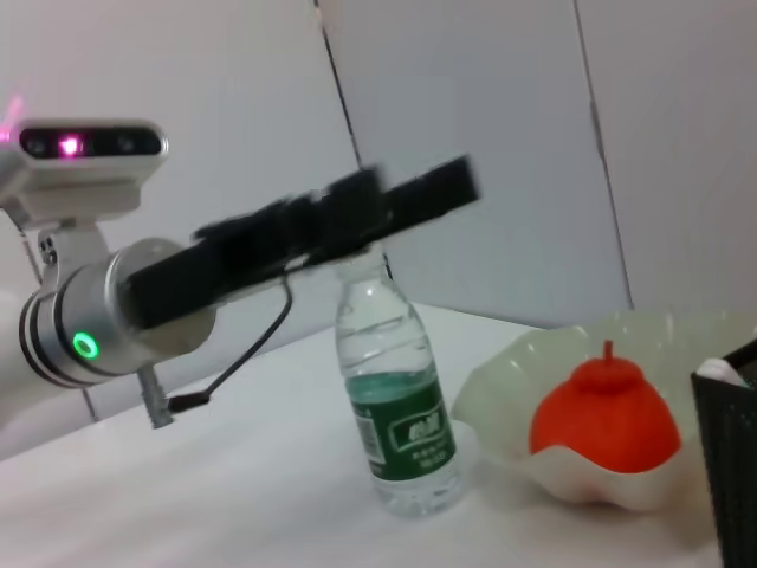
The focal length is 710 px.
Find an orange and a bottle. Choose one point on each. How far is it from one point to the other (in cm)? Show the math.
Orange: pixel (606, 417), depth ≈ 41.0 cm
Bottle: pixel (396, 410), depth ≈ 43.7 cm
Difference in the image plane ≈ 11.9 cm
Depth difference = 43.7 − 41.0 = 2.7 cm
Straight-line distance = √(difference in the image plane² + depth difference²) = √(11.9² + 2.7²) = 12.2 cm
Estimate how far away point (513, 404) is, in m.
0.502
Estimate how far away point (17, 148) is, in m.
0.315
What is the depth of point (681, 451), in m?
0.366
